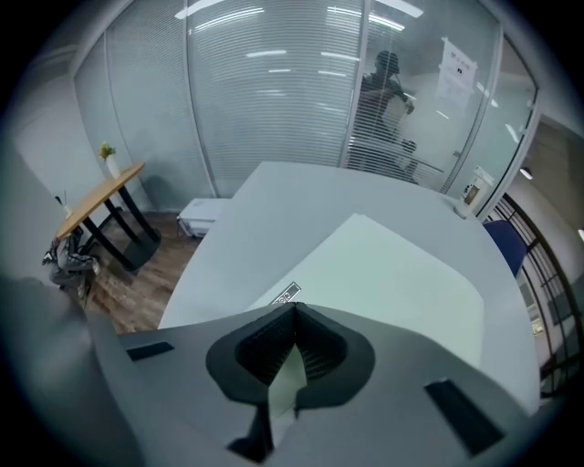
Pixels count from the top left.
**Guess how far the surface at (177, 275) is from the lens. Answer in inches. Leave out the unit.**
34.4

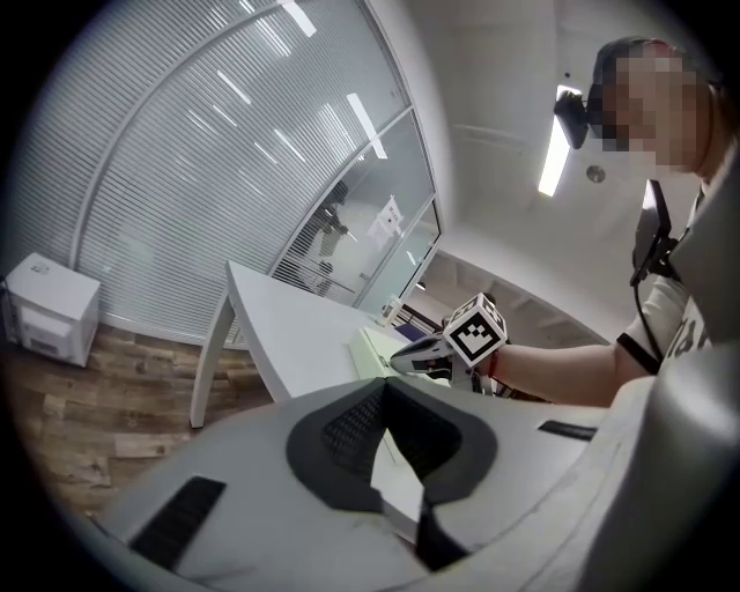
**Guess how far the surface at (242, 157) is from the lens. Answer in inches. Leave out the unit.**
22.3

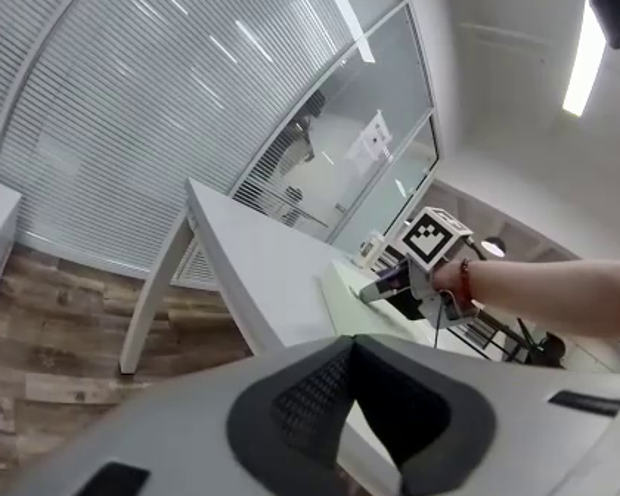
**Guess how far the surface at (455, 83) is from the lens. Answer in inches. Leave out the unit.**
63.9

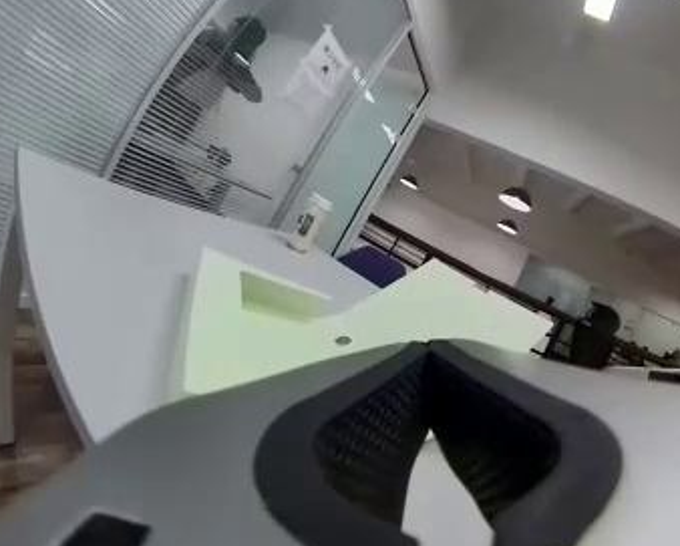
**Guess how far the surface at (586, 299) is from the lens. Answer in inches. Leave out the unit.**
161.3

